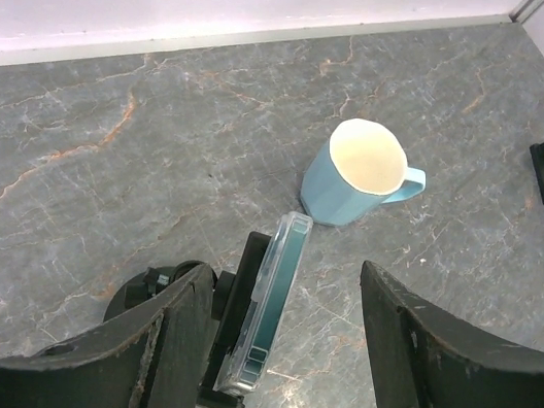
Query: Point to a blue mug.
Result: (x=360, y=173)
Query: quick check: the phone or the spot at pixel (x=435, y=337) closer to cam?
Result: spot at pixel (x=435, y=337)
